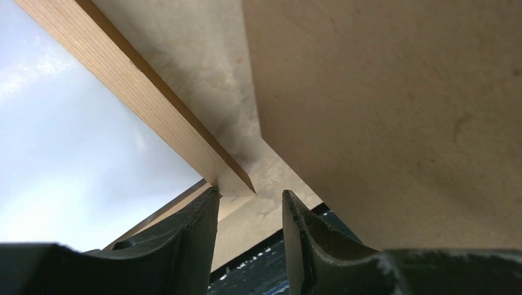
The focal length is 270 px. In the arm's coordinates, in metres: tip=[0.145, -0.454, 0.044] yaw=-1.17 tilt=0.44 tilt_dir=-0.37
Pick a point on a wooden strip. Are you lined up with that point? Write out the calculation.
Wooden strip: pixel (71, 18)
Spot straight below the gripper: (246, 183)
Offset right in the image ≈ -0.064 m
Offset up in the image ≈ 0.088 m
Image right, in the arm's axes = (cos(yaw), sin(yaw)) = (cos(-1.17), sin(-1.17)) = (0.390, -0.921)
Image up, in the arm's axes = (-sin(yaw), cos(yaw)) = (0.921, 0.390)
Move = offset right × image right + offset up × image up = -0.064 × (0.390, -0.921) + 0.088 × (0.921, 0.390) = (0.056, 0.093) m
Goal = tip + move = (0.145, -0.454) + (0.056, 0.093) = (0.201, -0.361) m
Distance to move = √(0.056² + 0.093²) = 0.109 m
Lined up (within 0.02 m)? 0.109 ≥ 0.02, so no
